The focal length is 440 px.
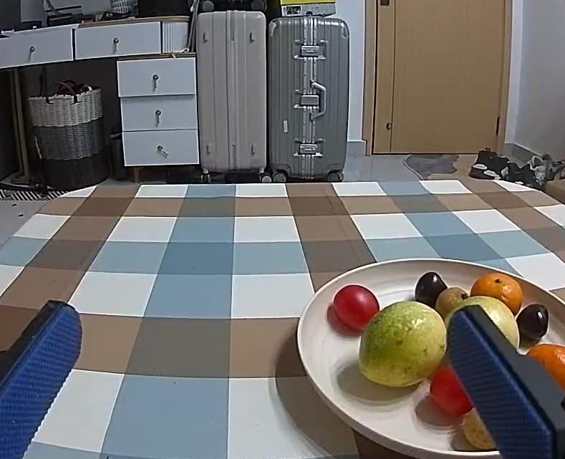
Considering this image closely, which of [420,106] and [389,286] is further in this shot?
[420,106]

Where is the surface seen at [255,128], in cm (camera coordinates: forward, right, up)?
(181.9, -11.4, 42.4)

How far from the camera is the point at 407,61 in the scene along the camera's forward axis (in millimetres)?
2198

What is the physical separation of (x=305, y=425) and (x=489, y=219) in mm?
369

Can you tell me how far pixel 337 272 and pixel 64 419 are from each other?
24.8 centimetres

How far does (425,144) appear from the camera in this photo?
2.399 metres

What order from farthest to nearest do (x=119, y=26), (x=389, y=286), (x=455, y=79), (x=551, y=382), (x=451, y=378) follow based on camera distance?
(x=455, y=79) → (x=119, y=26) → (x=389, y=286) → (x=451, y=378) → (x=551, y=382)

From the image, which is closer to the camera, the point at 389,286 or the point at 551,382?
the point at 551,382

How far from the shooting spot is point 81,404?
21.9 cm

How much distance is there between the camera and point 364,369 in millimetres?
231

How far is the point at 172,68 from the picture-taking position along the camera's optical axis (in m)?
1.688

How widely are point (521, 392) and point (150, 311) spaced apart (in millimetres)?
280

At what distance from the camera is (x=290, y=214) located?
0.494 metres

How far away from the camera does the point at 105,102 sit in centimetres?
187.8

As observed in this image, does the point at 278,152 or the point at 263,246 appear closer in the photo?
the point at 263,246

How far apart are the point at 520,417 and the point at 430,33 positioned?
2.457 meters

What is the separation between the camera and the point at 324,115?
1.795 meters

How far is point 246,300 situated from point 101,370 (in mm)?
126

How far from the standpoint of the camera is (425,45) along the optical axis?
2.164m

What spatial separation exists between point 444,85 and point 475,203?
2004 millimetres

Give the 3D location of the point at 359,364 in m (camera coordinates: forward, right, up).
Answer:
(0.236, 0.043, -0.076)

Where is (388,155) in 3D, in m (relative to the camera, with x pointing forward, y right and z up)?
(2.380, 0.592, 0.406)

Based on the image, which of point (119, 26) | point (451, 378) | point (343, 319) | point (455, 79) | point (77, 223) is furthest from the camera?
point (455, 79)
